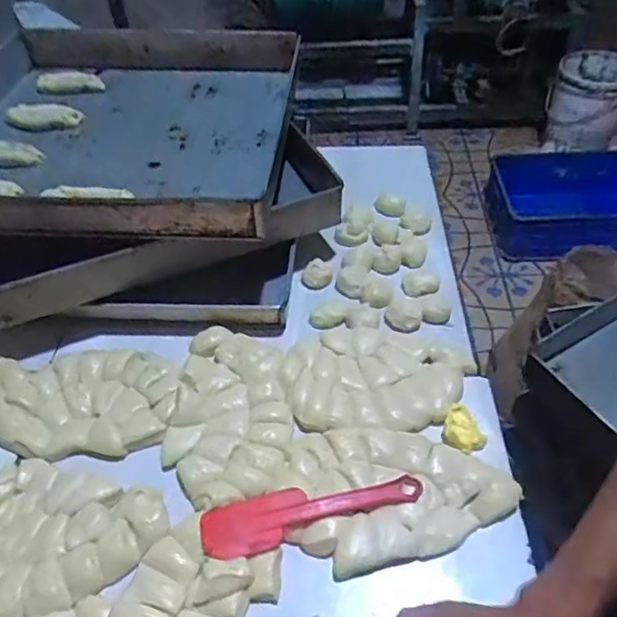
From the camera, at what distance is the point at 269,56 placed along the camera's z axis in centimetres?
90.3

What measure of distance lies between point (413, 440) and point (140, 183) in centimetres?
45.9

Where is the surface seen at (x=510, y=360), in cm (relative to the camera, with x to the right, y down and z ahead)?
(54.0, 13.9, 147.6)

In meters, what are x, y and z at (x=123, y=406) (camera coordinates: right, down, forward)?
(-0.197, 0.105, 0.589)

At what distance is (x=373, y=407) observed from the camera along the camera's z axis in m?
0.58

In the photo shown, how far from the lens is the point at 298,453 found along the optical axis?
54.5 centimetres

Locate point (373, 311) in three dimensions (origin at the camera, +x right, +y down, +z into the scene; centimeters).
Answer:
(8.1, 0.4, 68.6)

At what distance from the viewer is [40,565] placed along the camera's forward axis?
1.541 feet

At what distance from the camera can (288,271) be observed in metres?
0.73

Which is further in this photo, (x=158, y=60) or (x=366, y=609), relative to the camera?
(x=158, y=60)

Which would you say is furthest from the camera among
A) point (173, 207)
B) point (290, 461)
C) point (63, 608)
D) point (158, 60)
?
point (158, 60)

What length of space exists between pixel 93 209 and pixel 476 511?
0.51 m

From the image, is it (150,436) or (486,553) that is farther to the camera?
(150,436)

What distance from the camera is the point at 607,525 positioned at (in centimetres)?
39.4

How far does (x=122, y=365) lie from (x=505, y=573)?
44.4 cm

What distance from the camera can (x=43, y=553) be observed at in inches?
18.75

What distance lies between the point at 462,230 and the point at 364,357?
5.629 ft

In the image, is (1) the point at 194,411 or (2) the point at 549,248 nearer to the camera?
(1) the point at 194,411

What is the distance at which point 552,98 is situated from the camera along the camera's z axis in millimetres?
2160

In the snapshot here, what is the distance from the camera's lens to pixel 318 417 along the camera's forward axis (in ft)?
1.88

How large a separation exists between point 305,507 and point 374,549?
7.0 cm

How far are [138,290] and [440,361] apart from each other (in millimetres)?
366

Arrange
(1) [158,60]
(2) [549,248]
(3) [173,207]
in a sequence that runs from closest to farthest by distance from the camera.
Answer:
(3) [173,207] < (1) [158,60] < (2) [549,248]
